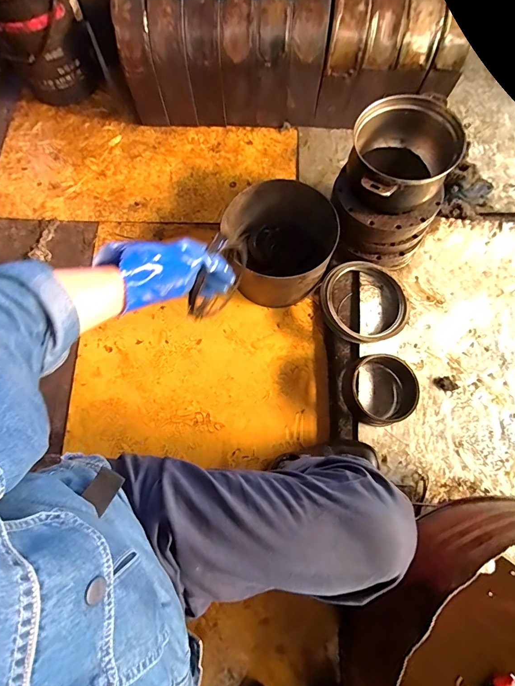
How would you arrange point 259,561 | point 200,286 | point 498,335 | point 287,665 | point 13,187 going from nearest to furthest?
point 259,561
point 200,286
point 287,665
point 498,335
point 13,187

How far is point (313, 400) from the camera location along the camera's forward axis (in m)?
0.854

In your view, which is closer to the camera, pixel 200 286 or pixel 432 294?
pixel 200 286

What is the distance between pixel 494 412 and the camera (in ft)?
2.727

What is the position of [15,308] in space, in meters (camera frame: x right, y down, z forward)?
(-0.231, -0.032, 0.320)

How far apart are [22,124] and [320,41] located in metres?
0.966

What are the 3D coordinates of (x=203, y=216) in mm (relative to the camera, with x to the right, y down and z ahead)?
(-160, -372, 1017)

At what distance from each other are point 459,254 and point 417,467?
603 millimetres

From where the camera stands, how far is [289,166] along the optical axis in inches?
42.49

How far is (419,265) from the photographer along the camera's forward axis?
37.90 inches

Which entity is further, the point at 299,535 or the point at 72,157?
the point at 72,157

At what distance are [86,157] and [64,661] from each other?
125.2 centimetres

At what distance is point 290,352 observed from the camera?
893 millimetres

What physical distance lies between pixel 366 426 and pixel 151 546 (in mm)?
570

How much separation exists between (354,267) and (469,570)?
0.667m

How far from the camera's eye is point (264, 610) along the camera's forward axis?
0.724 metres

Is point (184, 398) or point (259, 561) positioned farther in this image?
point (184, 398)

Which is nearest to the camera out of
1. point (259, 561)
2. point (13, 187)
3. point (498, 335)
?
point (259, 561)

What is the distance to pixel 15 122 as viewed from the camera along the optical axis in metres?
1.132

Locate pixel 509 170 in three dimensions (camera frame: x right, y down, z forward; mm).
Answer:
(795, -545, 1116)

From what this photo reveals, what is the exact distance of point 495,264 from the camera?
0.972 meters

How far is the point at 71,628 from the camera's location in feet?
0.634

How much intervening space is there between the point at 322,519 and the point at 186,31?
1.186m
